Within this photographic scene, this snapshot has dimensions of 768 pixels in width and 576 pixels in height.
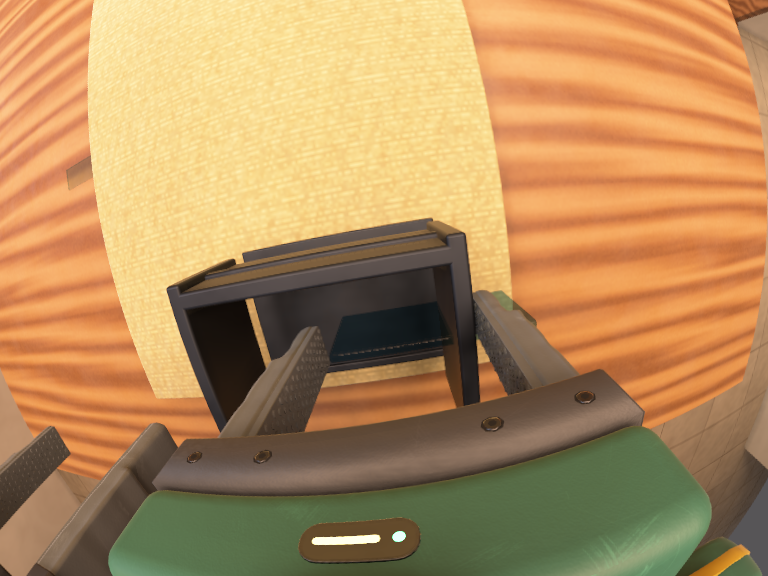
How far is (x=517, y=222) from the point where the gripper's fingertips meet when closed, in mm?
160

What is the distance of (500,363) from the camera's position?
124mm

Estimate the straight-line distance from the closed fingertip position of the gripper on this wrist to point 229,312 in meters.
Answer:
0.116

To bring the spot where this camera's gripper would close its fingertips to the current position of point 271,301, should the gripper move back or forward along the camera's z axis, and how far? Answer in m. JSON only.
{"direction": "forward", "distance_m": 0.096}

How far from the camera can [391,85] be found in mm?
235

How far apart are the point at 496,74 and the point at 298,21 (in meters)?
0.172

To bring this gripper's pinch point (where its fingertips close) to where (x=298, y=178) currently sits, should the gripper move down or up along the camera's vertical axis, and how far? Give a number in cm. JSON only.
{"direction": "up", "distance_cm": 10.9}

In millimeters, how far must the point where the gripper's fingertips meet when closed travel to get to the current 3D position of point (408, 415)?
174

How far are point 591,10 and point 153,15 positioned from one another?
16.92 inches

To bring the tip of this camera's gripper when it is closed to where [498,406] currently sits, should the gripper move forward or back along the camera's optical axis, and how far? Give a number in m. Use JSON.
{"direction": "back", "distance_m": 0.117}

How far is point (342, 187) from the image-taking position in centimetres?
25.7

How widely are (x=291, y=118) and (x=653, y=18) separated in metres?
0.404

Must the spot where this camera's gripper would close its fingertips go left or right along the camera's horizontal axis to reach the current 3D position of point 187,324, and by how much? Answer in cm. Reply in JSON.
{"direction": "left", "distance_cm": 11.5}

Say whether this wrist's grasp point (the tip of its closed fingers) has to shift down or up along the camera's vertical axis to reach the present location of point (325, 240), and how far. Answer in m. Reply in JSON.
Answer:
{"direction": "up", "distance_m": 0.060}

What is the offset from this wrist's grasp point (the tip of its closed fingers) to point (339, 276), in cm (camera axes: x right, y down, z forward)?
(-2.8, -2.8, -2.5)

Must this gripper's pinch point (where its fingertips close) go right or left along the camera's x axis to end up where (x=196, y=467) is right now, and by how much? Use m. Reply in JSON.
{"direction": "left", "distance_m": 0.052}

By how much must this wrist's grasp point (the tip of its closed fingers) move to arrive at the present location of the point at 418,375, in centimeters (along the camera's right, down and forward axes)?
(2.5, 5.9, 12.7)

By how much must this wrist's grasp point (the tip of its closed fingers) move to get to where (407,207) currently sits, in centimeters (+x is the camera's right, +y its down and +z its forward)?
(1.1, -8.5, 7.7)

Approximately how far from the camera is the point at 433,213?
0.262 metres

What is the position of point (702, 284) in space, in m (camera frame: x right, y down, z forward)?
(0.382, -0.004, 0.287)
